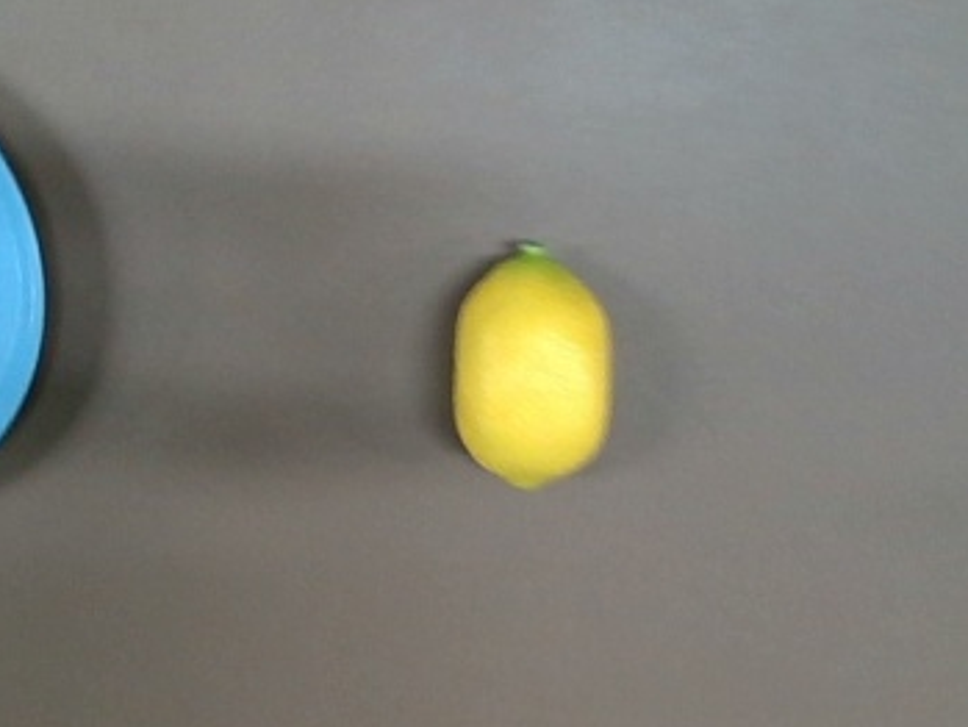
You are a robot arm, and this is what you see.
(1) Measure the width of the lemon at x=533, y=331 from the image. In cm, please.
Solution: 5.6cm
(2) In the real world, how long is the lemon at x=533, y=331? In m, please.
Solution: 0.091m
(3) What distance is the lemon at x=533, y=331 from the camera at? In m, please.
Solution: 0.382m
